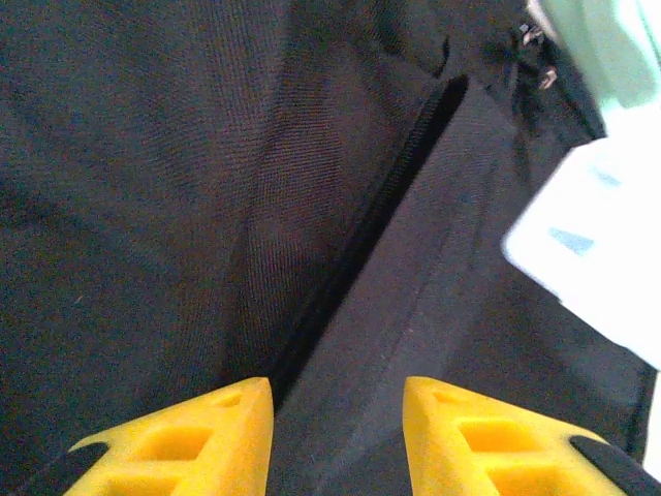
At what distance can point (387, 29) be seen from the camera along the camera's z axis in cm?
16.8

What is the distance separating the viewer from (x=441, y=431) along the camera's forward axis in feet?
0.22

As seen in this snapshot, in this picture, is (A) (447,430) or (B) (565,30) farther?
(B) (565,30)

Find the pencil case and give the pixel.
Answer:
[589,259]

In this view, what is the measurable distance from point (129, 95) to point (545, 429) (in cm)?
12.2

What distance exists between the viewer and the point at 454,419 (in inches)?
2.79

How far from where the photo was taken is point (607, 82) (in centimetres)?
34.9

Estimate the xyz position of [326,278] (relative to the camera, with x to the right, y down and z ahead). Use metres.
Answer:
(-0.002, 0.012, 0.145)

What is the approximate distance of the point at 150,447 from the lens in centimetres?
6.6

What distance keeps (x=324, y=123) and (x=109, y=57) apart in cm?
7.0

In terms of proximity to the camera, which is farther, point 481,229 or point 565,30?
point 565,30

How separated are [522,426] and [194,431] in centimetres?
5.7

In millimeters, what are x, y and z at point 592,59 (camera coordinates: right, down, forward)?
(223, -159, 343)

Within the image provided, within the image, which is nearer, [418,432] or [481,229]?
[418,432]

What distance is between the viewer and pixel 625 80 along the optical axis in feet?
1.11

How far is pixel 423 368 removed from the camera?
177 mm

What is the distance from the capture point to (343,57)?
0.507 feet

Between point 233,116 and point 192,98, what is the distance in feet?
0.04
